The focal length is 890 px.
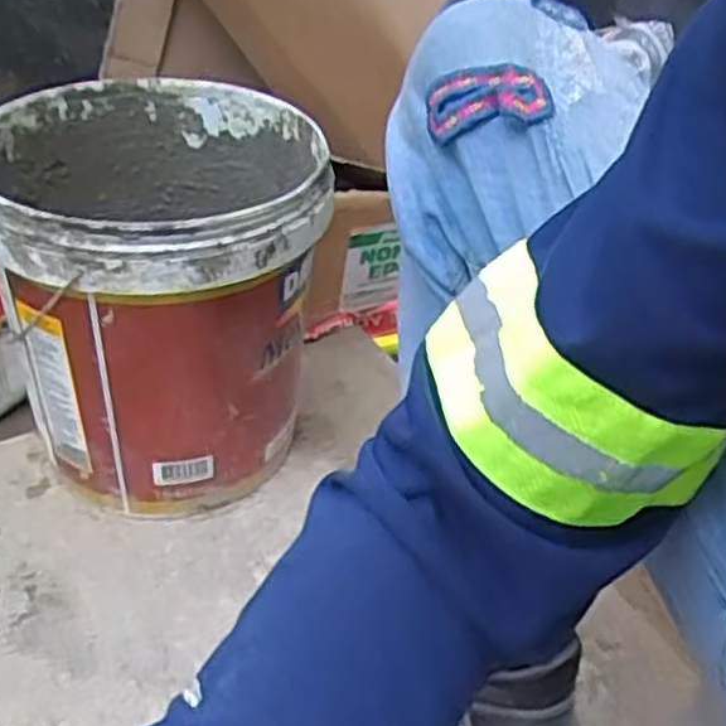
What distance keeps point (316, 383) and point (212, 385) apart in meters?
0.246

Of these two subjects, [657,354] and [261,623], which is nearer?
[657,354]

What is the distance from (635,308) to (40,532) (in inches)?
26.62

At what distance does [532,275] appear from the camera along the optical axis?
0.993ft

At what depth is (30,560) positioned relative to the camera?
30.75 inches

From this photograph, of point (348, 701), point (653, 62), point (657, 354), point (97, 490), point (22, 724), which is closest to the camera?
point (657, 354)

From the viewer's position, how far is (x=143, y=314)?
686 millimetres

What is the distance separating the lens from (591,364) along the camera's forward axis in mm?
270

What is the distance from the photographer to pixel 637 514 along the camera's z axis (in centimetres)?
31.2

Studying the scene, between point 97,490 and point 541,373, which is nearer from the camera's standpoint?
point 541,373

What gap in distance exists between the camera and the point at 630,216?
0.270 metres

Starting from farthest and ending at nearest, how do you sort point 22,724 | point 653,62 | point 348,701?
1. point 653,62
2. point 22,724
3. point 348,701

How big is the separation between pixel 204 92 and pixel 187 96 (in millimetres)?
18

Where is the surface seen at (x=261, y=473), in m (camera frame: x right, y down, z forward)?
(-0.098, 0.106, 0.864)

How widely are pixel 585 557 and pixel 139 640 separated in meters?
0.517

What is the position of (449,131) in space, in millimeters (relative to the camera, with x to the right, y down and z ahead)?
(45, -120, 453)

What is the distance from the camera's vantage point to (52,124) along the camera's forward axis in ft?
2.654

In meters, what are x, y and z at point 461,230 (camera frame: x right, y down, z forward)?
(0.053, -0.072, 0.473)

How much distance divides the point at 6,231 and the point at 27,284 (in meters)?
0.046

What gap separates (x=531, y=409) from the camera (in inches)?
11.00

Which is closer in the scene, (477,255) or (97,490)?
(477,255)

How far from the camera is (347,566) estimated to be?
0.308m

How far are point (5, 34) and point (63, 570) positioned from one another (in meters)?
0.614
